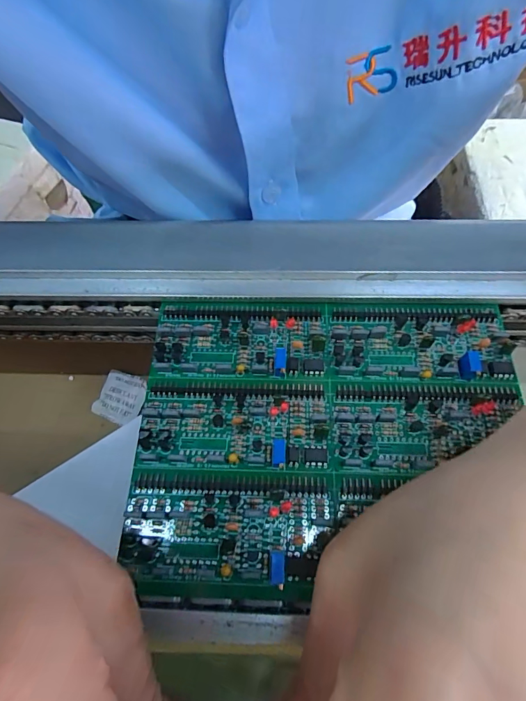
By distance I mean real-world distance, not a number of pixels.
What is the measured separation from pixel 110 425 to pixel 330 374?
0.573 feet

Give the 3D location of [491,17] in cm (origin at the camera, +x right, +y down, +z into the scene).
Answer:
(8.6, -12.5, 14.8)

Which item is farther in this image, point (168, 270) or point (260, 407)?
point (168, 270)

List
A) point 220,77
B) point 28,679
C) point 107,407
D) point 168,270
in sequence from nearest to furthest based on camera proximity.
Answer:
point 28,679 < point 220,77 < point 168,270 < point 107,407

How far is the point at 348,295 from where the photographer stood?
193mm

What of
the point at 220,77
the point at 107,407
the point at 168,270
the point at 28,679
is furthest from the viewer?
the point at 107,407

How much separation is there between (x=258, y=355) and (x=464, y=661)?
136 mm

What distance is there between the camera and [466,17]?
0.15 meters

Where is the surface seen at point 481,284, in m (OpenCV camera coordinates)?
(0.105, -0.032, 0.190)

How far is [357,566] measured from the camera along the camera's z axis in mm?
93

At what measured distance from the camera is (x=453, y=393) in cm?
17.3

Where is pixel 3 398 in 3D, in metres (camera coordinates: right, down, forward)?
(-0.190, 0.035, 0.288)

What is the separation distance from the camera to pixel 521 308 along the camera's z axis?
19.4 centimetres

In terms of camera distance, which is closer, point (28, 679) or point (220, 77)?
point (28, 679)

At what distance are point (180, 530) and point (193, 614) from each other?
0.092 feet

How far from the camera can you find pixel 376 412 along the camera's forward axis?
0.17 metres

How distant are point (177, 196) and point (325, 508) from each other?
0.17 meters

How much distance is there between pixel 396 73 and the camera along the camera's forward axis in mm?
178

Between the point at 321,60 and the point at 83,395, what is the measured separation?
0.823 ft

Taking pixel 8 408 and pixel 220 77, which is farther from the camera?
pixel 8 408

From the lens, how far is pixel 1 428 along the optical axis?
278 mm

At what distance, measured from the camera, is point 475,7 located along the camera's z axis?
148 millimetres

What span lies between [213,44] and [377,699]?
7.94 inches
